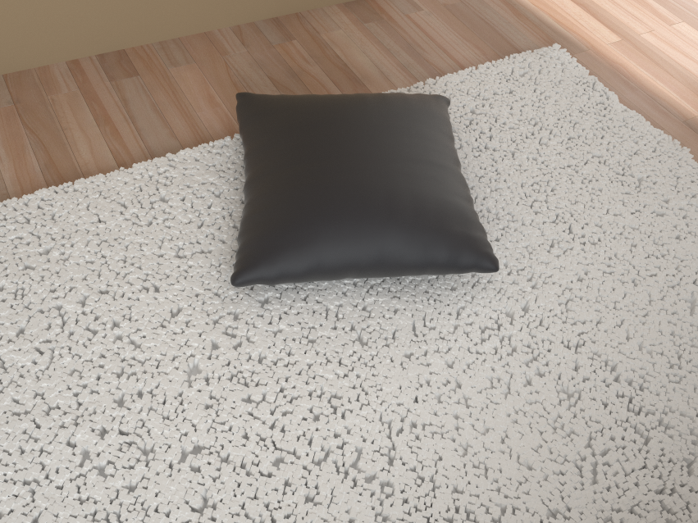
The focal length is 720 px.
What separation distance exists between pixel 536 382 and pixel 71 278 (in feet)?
3.29

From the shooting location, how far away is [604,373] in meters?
1.58

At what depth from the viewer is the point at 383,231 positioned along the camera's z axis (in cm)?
155

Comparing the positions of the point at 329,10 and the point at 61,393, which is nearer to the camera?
the point at 61,393

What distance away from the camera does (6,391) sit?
1395mm

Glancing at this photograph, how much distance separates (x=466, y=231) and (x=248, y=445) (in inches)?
24.6

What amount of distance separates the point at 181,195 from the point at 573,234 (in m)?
0.97

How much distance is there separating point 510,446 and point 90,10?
5.13 ft

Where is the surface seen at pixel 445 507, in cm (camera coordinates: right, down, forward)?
(17, 43, 137)

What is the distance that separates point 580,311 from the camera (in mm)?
1672

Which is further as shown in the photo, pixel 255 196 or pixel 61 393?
pixel 255 196

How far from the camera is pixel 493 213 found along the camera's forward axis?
1832 millimetres

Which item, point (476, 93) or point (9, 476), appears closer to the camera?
point (9, 476)

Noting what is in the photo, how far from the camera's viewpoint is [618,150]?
2048mm

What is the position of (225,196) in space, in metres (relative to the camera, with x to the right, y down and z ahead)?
(-0.30, -0.16, 1.76)

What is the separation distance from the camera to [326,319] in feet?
5.17

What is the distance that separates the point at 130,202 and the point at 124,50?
2.16ft

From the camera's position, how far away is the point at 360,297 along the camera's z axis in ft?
5.32

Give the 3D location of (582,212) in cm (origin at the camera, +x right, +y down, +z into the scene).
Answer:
(61, -13, 187)

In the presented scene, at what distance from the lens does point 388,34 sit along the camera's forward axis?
92.0 inches

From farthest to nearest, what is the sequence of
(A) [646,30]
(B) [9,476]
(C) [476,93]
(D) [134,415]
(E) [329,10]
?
(A) [646,30] > (E) [329,10] > (C) [476,93] > (D) [134,415] > (B) [9,476]

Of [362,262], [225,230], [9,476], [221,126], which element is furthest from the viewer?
[221,126]

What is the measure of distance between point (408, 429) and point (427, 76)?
3.89 feet
